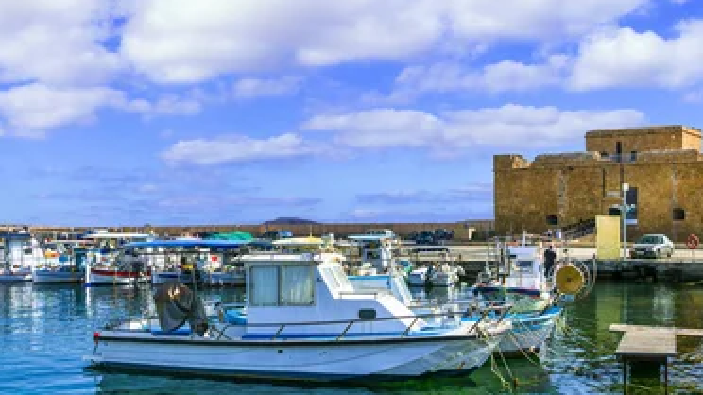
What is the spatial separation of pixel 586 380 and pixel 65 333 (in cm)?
1469

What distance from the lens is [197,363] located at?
52.5ft

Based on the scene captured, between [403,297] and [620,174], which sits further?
[620,174]

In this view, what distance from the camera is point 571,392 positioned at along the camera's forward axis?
47.7 ft

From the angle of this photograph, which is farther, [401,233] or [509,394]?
[401,233]

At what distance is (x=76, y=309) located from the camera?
102ft

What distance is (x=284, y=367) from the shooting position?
15439 millimetres

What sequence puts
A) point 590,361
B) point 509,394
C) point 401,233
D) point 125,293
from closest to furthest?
point 509,394, point 590,361, point 125,293, point 401,233

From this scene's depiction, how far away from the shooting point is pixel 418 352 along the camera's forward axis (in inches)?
588

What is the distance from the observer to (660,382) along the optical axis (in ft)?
47.6

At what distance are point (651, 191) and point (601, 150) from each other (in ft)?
15.7

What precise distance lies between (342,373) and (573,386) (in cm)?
390

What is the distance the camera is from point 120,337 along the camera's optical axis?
16692 millimetres

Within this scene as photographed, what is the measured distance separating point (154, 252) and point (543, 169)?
21.6 meters

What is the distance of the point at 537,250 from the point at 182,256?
22.6 meters

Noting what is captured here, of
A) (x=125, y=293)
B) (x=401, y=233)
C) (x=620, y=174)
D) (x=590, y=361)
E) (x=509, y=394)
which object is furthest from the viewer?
(x=401, y=233)

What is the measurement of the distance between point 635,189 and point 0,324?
32.9 metres

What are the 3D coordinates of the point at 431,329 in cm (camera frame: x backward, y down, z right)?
(-1569, 232, 141)

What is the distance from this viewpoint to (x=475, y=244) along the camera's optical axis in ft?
170

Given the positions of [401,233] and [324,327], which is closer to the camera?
[324,327]

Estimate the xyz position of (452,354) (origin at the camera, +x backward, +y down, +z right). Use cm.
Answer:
(-1509, 265, 171)

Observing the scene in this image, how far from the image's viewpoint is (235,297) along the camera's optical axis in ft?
113

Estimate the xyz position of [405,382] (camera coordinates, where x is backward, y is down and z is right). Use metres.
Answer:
(-15.17, 3.14, 0.92)
